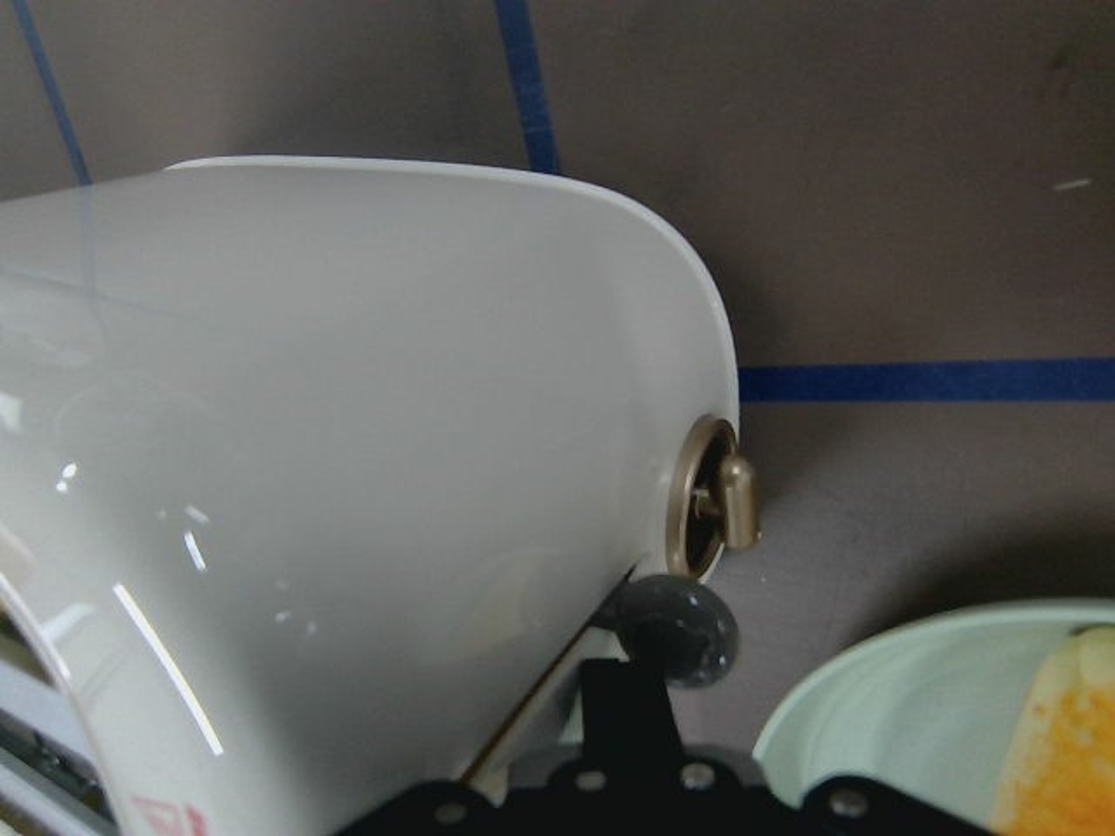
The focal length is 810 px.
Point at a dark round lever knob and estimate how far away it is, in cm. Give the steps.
Pixel: (676, 627)
Edges: (625, 584), (727, 672)
Span in the image = sqrt((727 - 625)**2 + (672 - 584)**2) = 135 px
Physical span ~ 2.6 cm
Distance from the camera = focal length * physical span / span in the image = 810 * 2.6 / 135 = 15.6 cm
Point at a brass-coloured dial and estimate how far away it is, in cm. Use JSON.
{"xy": [718, 505], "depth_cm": 18.9}
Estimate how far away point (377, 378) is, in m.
0.129
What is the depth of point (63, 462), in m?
0.101
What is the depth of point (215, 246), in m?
0.139
